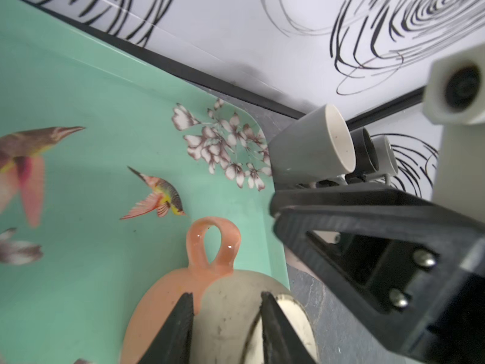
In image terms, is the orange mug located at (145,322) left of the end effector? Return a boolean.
true
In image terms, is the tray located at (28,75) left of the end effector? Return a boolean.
true
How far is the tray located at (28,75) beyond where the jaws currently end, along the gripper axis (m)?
Roughly 0.086 m ahead of the tips.
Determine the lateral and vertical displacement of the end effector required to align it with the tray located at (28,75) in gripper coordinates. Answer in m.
To line the gripper up with the tray located at (28,75) in its own frame, it should move 0.130 m left and 0.088 m up.
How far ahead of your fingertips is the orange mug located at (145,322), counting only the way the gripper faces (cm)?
The orange mug located at (145,322): 1.5 cm.
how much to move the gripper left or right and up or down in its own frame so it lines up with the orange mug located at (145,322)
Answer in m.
It's 0.051 m left and 0.042 m down in the gripper's frame.
